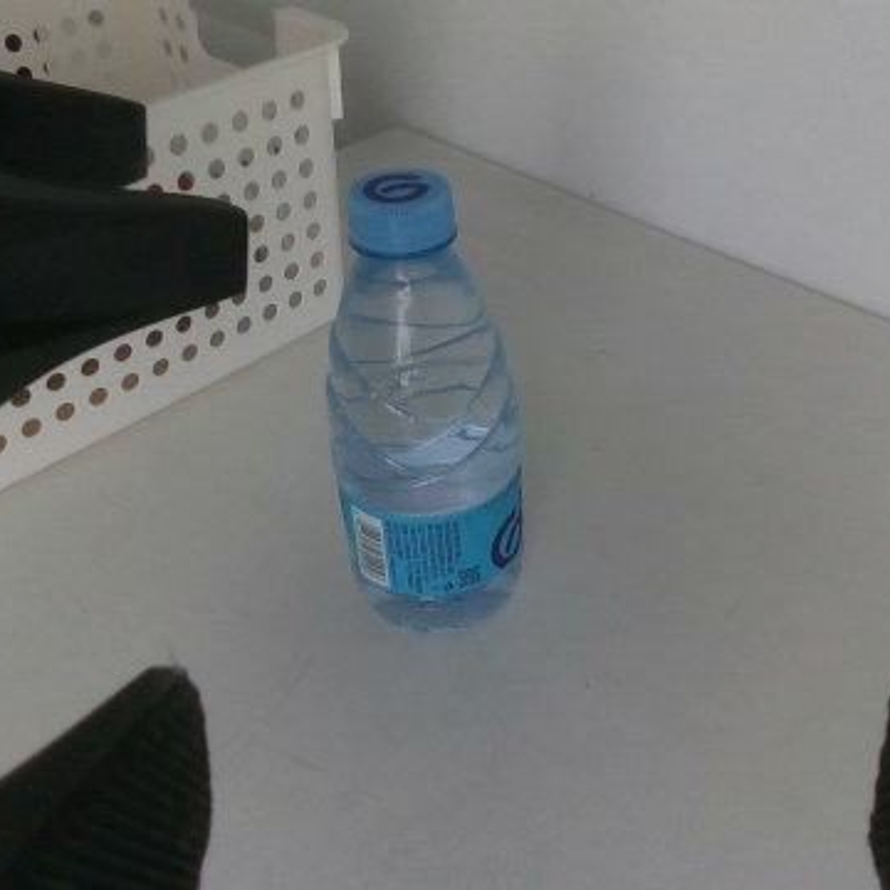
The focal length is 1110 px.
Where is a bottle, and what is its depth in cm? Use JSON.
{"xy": [426, 421], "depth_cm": 33.8}
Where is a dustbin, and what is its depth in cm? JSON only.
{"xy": [245, 154], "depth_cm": 48.7}
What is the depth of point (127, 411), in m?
0.505
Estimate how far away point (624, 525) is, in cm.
44.7
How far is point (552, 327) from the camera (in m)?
0.568
